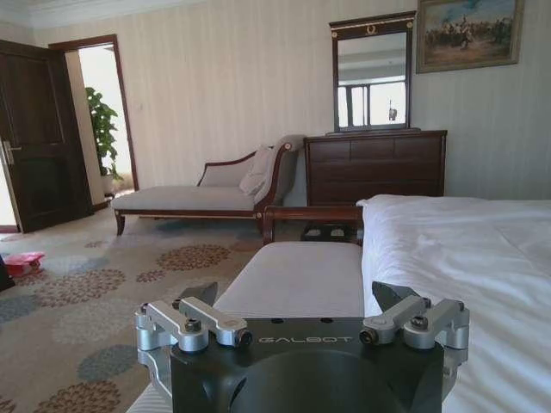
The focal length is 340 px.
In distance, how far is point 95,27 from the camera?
376.1 centimetres

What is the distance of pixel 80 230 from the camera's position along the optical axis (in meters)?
3.751

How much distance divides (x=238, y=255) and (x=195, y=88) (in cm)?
200.2

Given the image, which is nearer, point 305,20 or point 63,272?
point 63,272

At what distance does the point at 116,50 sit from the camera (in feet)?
12.349

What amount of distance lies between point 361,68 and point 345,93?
0.259 m

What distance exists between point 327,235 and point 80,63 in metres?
3.754

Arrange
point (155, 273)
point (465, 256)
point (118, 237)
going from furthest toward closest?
point (118, 237)
point (155, 273)
point (465, 256)

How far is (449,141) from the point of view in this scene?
317.6 centimetres

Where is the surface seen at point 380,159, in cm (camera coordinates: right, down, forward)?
(88.5, -44.5, 290.8)

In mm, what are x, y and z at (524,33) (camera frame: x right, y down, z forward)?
(2091, -1499, 2845)

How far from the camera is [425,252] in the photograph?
89.4 cm

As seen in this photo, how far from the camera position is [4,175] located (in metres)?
3.527

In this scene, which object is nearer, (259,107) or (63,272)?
(63,272)

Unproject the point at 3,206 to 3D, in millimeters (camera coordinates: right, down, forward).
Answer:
(-2971, -58, 3663)

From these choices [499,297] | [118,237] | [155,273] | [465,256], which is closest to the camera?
[499,297]

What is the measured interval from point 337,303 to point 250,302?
265mm

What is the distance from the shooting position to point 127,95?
386.2 cm

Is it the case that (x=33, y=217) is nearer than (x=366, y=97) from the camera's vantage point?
No

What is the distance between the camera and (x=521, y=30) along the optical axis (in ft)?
9.321

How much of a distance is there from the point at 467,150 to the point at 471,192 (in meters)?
0.404

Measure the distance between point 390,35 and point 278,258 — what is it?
104.00 inches

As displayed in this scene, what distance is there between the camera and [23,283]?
240.3cm
